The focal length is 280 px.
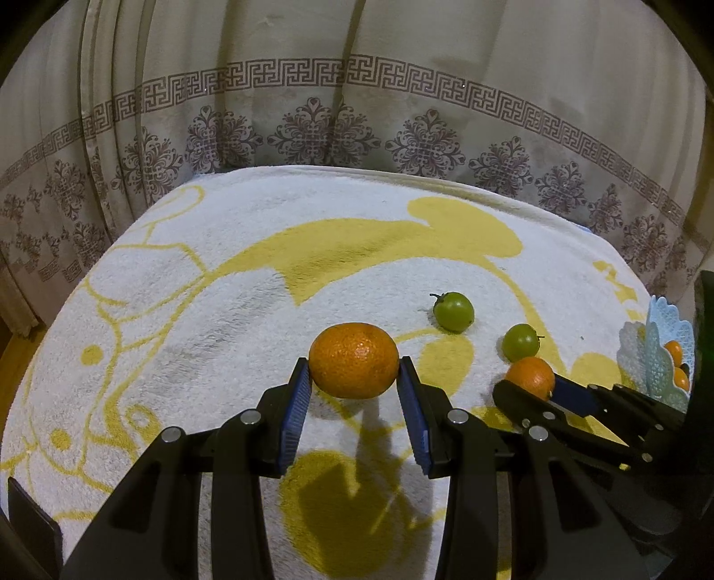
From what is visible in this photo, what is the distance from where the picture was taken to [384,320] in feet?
0.65

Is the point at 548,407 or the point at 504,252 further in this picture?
the point at 504,252

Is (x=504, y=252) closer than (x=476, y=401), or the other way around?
(x=476, y=401)

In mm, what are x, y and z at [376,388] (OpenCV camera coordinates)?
(9, 38, 107)

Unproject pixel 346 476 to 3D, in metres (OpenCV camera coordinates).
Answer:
(-0.004, 0.094, 0.120)

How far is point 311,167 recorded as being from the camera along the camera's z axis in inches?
14.24

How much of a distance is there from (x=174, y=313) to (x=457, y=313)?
20.7cm

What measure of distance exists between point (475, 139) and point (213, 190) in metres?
0.41

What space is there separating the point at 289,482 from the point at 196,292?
0.15 metres

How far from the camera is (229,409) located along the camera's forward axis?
0.14 metres

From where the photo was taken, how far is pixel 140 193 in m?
0.34

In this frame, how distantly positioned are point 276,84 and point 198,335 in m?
0.39

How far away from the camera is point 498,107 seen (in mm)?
325

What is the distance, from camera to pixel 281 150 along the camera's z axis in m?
0.41

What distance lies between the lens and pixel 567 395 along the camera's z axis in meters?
0.13

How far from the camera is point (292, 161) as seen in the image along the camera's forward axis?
16.92 inches

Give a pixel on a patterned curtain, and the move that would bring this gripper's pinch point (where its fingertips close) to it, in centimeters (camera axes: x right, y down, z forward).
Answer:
(357, 112), offset (0.5, -31.1, 22.0)

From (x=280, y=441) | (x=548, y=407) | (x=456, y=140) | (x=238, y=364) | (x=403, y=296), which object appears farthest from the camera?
(x=456, y=140)

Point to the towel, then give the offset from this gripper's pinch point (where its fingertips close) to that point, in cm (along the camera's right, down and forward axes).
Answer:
(214, 286), offset (-10.7, -4.1, 6.2)

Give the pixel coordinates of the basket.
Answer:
(670,353)
